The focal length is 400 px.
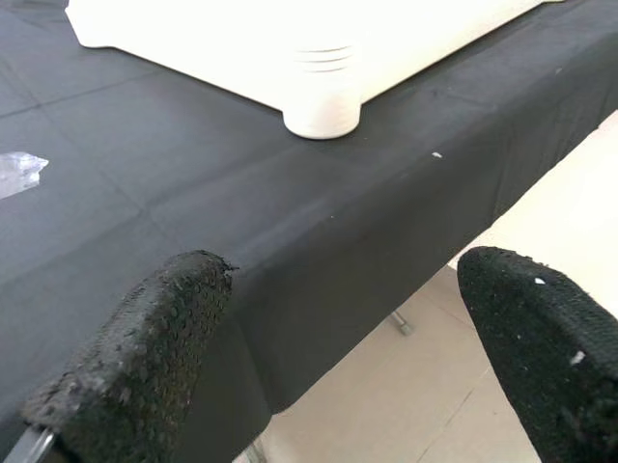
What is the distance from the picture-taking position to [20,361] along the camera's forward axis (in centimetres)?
15.3

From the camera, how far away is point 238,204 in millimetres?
217

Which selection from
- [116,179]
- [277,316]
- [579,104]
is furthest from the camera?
[579,104]

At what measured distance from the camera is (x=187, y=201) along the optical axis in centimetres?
22.2

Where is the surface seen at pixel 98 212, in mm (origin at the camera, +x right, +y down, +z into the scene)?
(-120, -12, 219)

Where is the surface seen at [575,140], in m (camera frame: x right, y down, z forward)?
(0.256, -0.092, 0.380)

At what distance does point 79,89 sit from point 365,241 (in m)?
0.317

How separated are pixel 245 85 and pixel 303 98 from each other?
0.087m

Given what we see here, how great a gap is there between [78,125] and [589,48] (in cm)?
44.4

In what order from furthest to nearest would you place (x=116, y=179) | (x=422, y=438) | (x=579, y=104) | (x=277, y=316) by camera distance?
(x=422, y=438), (x=579, y=104), (x=116, y=179), (x=277, y=316)

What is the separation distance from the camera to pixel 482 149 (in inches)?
10.38

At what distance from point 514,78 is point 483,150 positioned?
97mm

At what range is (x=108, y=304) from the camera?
170mm

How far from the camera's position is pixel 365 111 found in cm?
28.6

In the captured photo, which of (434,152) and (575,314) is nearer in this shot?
(575,314)

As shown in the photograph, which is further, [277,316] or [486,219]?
[486,219]

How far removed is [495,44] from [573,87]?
0.086 metres

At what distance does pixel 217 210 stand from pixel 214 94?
0.534 ft

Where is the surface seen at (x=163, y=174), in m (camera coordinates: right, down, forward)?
(-0.093, -0.037, 0.244)

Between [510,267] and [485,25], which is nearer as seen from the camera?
[510,267]

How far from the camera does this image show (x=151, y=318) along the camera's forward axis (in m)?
0.066

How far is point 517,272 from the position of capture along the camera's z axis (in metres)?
0.080

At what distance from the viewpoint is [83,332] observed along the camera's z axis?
0.528 feet
